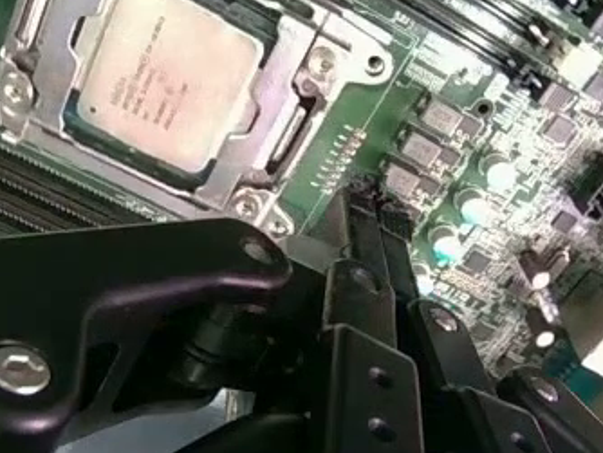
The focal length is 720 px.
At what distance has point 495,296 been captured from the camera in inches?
8.83

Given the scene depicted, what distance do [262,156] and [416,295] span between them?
8.0 cm

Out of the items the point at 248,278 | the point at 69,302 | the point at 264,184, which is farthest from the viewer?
the point at 264,184

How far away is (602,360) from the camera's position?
0.198m

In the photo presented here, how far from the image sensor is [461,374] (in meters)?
0.110

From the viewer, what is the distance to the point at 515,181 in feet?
0.678

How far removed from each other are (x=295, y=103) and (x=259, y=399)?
0.102 m

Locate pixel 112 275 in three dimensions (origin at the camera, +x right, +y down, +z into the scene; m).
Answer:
(-0.024, 0.006, 0.090)

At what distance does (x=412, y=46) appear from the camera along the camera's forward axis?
0.626 feet

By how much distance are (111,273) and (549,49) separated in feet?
0.432

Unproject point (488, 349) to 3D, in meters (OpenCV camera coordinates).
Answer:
(0.062, 0.041, 0.233)

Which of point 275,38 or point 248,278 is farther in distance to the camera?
point 275,38

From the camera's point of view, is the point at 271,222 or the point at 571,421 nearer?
the point at 571,421

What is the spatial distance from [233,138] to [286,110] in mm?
16

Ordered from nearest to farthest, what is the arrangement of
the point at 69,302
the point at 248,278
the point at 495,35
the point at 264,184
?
the point at 69,302 < the point at 248,278 < the point at 495,35 < the point at 264,184

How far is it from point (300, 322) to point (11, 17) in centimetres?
12.6

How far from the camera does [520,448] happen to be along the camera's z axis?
9.2 cm

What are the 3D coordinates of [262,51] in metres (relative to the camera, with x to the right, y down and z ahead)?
(-0.010, -0.045, 0.187)

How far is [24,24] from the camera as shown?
18.5 cm

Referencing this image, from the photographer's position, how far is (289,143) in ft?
0.658

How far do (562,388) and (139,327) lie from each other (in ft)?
0.235

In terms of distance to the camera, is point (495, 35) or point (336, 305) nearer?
point (336, 305)

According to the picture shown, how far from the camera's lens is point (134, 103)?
0.192m
